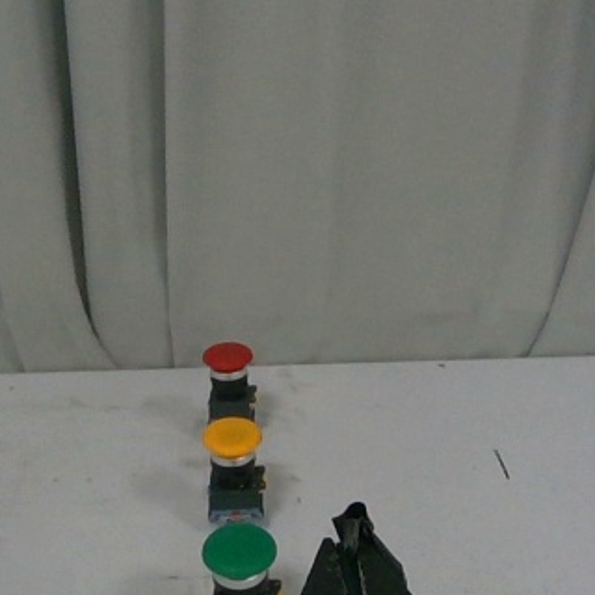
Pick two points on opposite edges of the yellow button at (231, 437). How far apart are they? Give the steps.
Real size ≈ 3.7 cm
Edges: (203, 437), (261, 437)
Apparent size = 261 - 203 = 58 px
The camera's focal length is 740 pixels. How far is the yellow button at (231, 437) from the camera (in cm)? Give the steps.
Distance from the camera = focal length · real size / apparent size = 740 · 3.7 / 58 = 47.2 cm
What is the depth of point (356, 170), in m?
0.572
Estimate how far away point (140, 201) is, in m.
0.587
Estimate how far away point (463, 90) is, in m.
0.537
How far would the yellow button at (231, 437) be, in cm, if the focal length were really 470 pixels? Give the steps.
Distance from the camera = focal length · real size / apparent size = 470 · 3.7 / 58 = 30.0 cm
